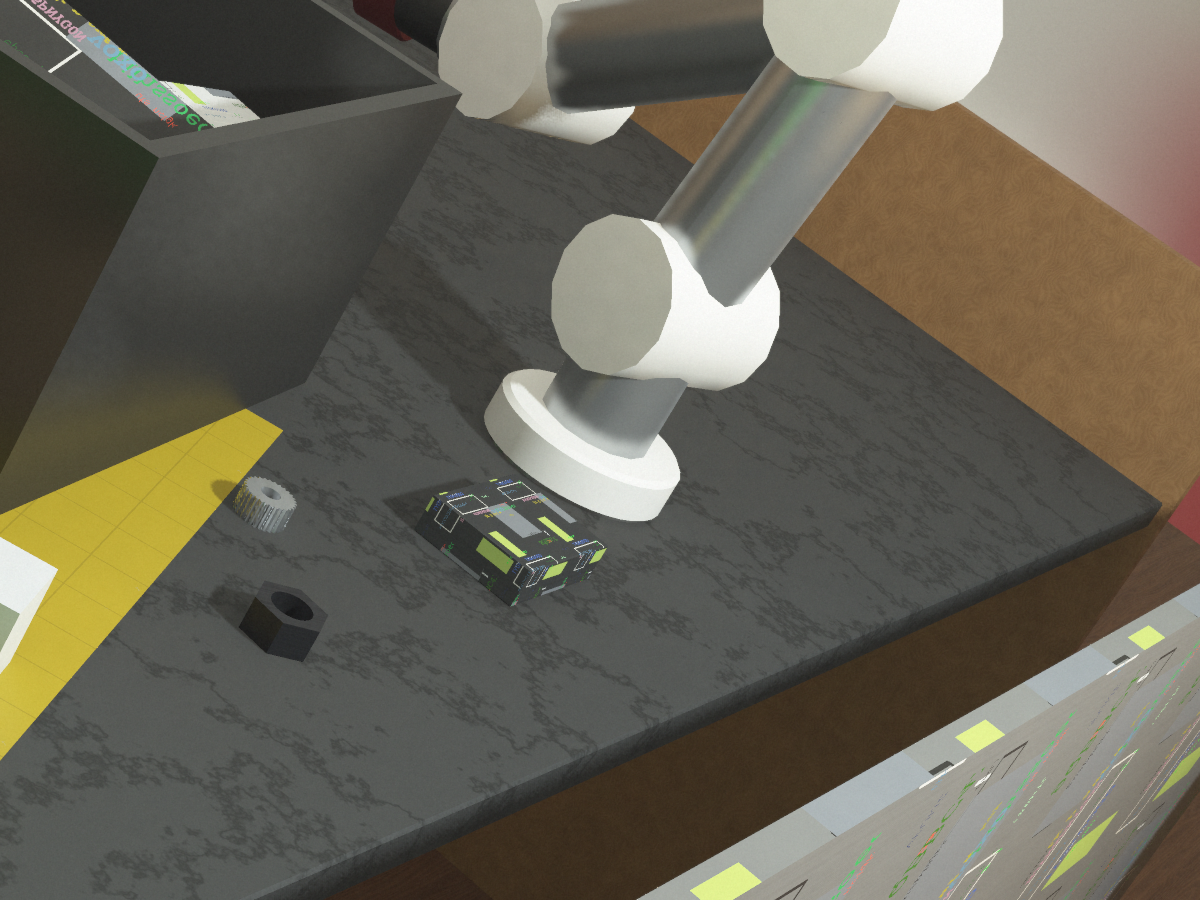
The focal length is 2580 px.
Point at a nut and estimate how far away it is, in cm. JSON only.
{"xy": [283, 621], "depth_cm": 133.9}
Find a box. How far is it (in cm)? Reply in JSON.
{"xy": [510, 538], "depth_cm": 155.9}
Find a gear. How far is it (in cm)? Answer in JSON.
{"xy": [264, 504], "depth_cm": 145.7}
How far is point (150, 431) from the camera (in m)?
1.46
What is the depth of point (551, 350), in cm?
197.1
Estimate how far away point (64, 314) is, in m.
1.26
